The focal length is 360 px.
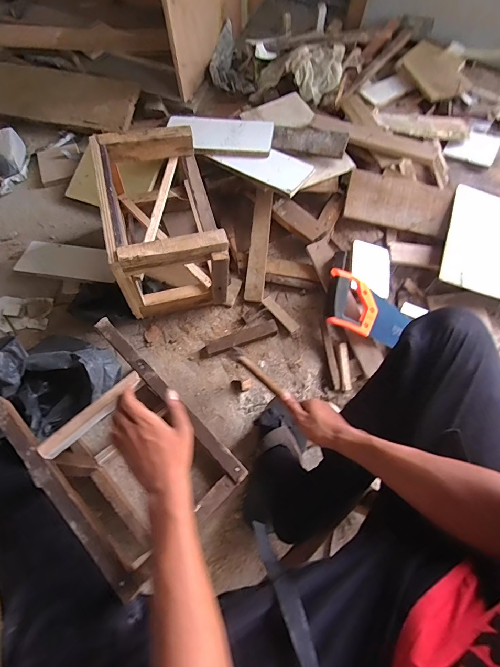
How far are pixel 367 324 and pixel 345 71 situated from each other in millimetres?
844

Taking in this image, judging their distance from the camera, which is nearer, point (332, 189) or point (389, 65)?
point (332, 189)

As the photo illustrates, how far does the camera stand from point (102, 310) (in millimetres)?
801

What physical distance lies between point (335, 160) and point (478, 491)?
0.83m

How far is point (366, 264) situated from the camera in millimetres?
901

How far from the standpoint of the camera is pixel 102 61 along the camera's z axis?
1167 millimetres

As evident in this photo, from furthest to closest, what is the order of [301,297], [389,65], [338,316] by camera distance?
1. [389,65]
2. [301,297]
3. [338,316]

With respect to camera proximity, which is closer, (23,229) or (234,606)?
(234,606)

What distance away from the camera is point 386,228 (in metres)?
0.93

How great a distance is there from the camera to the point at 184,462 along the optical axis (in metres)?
0.47

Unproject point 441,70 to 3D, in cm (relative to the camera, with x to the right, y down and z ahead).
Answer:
(59.9, -82.2, 112.3)

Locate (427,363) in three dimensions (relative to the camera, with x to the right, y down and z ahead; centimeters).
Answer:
(28.1, 4.7, 56.7)

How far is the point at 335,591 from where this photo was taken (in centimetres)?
44.1

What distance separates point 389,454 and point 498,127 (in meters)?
1.19

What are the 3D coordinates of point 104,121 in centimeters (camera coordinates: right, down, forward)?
(-43.5, -63.0, 107.0)

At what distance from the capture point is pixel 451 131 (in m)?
1.03

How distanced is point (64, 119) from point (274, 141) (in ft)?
2.09

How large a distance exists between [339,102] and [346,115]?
0.134 ft

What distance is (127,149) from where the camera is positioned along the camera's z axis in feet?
2.52

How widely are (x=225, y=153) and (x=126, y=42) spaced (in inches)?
24.09

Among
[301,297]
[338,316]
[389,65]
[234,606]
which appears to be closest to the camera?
[234,606]

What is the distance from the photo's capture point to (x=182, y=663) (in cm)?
31.0

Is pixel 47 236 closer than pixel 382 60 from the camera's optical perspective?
Yes
